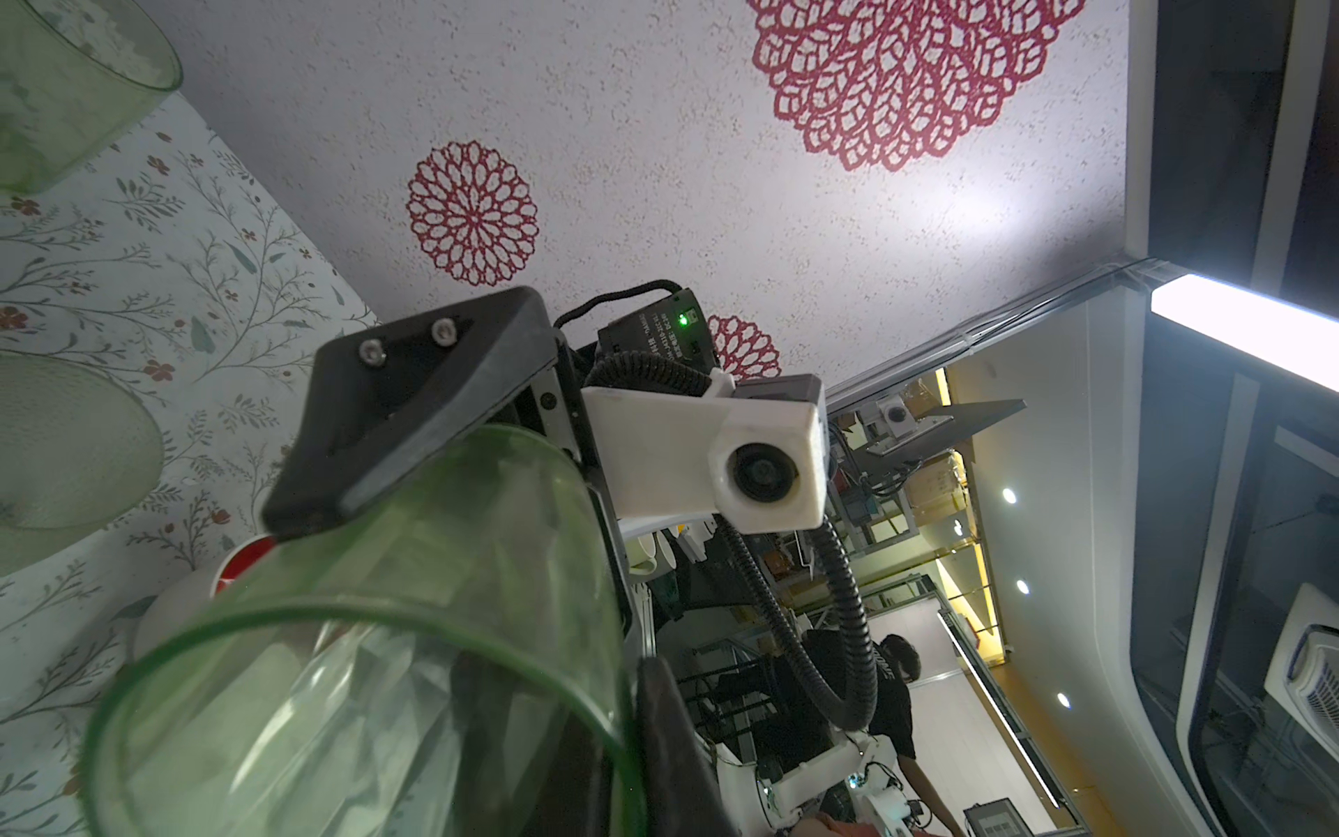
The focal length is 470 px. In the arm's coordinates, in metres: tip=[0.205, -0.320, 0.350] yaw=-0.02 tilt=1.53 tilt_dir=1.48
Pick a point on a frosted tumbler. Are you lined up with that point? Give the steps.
Frosted tumbler: at (81, 440)
Going straight down, the gripper lands: below the image
Offset right in the image: about -0.108 m
Offset up in the image: about 0.127 m
Image right, in the arm's axes = (cos(yaw), sin(yaw)) = (cos(-0.02), sin(-0.02)) = (1.000, -0.020)
Image up, in the arm's axes = (-sin(yaw), cos(yaw)) = (0.020, 1.000)
Move = offset right * image right + offset up * image up = -0.108 * (1.000, -0.020) + 0.127 * (0.020, 1.000) = (-0.105, 0.129) m
Target = tip + move = (0.205, -0.320) + (-0.105, 0.129) = (0.100, -0.191) m
Distance to move = sqrt((-0.105)^2 + 0.129^2) = 0.166 m
Lined up (within 0.02 m)? 0.166 >= 0.02, so no
